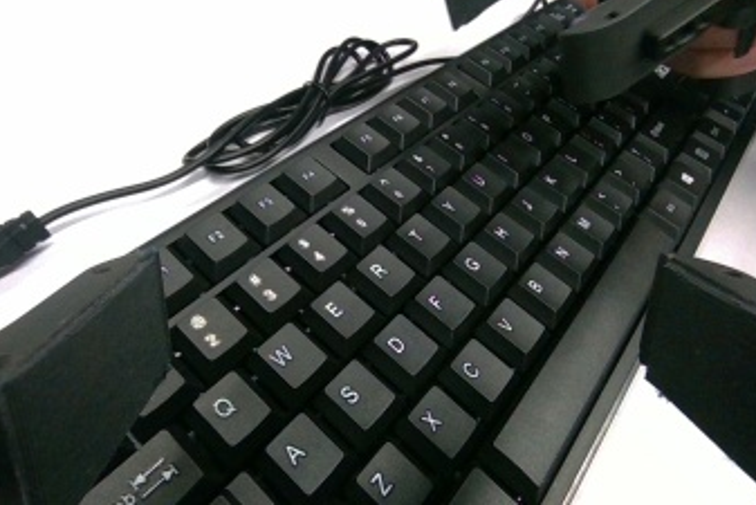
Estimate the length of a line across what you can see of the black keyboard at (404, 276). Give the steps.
Actual span ≈ 13.1 cm
Edges: (234, 191), (623, 385)
Span in pixels = sqrt((623 - 234)^2 + (385 - 191)^2) = 435 px
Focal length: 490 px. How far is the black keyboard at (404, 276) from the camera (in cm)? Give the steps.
Distance from the camera = focal length * actual span / span in pixels = 490 * 13.1 / 435 = 14.8 cm
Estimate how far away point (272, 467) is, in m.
0.108
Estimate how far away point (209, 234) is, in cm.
14.0
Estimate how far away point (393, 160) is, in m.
0.179
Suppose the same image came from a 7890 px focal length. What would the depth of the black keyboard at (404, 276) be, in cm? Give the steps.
Distance from the camera = focal length * actual span / span in pixels = 7890 * 13.1 / 435 = 237.6 cm
